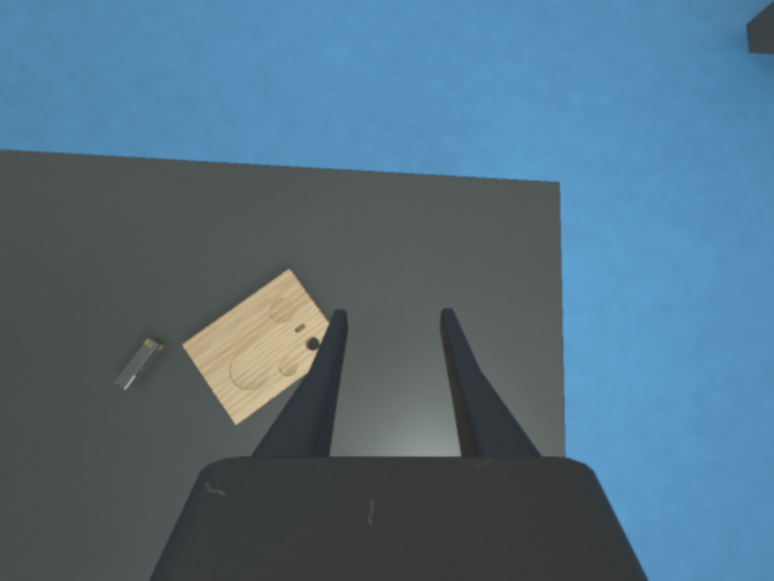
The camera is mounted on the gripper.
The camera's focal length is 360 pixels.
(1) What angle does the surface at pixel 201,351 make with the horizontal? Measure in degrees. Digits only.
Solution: 0
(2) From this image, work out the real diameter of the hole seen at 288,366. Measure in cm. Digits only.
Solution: 2.1
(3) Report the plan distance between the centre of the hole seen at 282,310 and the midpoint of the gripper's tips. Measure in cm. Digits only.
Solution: 11.7
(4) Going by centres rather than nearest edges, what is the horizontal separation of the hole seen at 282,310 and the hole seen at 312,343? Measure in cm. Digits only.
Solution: 5.0
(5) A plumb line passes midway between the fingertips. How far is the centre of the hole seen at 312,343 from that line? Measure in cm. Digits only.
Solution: 8.1
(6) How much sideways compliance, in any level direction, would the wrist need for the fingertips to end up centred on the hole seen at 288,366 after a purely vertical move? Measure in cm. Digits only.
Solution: 11.2
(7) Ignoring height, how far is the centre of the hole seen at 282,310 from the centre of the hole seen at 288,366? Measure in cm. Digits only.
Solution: 6.3
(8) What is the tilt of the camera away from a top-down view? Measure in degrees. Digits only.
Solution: 8
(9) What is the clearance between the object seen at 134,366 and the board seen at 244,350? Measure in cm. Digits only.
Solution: 2.6
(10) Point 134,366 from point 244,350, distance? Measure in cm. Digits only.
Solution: 11.8
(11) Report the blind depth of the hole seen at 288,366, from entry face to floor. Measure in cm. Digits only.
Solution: 0.5
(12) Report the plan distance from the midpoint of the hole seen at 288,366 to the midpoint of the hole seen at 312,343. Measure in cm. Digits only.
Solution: 3.6
